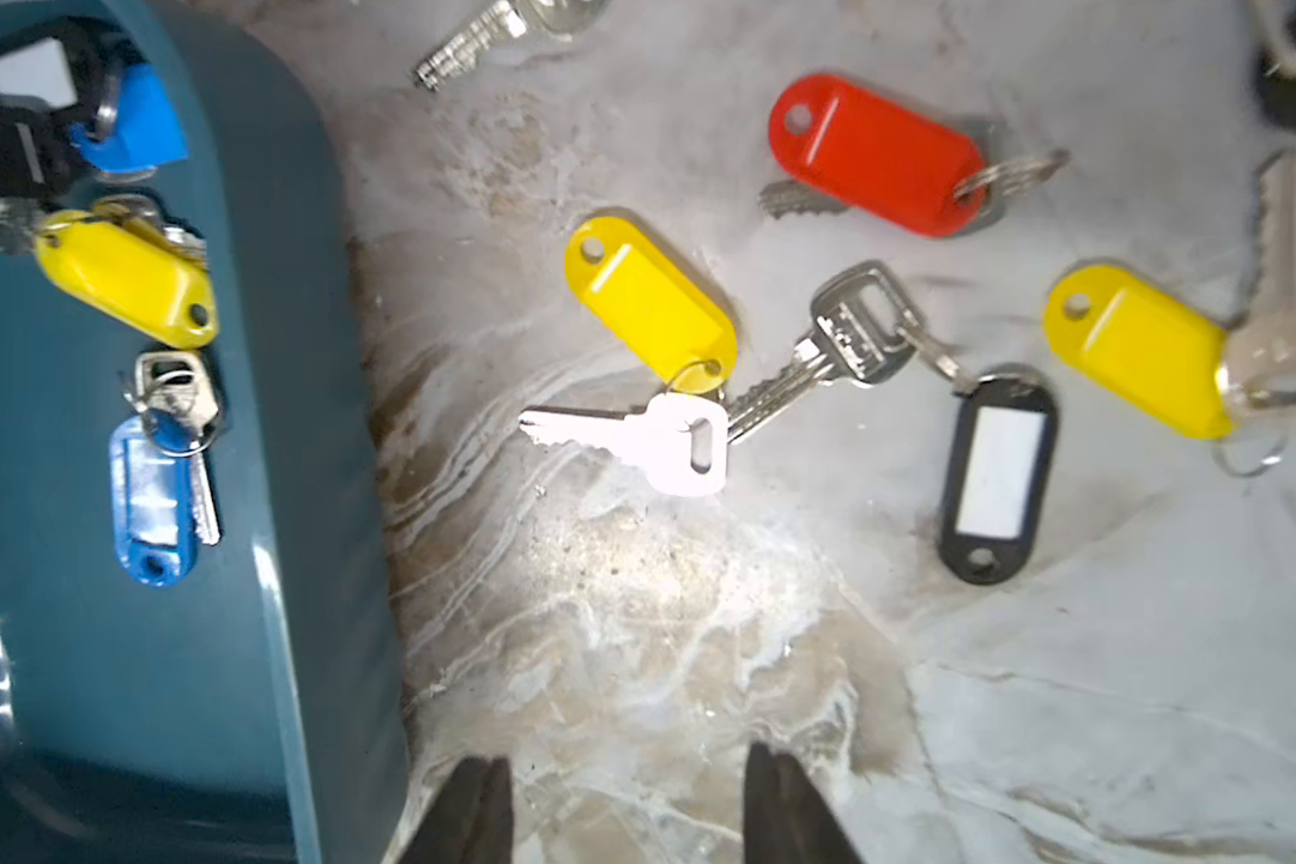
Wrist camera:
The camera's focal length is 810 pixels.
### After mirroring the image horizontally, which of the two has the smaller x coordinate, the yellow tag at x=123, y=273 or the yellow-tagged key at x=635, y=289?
the yellow-tagged key

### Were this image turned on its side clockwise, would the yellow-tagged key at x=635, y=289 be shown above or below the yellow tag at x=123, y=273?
below

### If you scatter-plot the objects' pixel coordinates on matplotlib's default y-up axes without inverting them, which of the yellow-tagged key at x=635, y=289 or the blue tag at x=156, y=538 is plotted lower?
the yellow-tagged key

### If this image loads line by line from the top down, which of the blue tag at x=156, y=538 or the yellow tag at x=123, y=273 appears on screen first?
the yellow tag

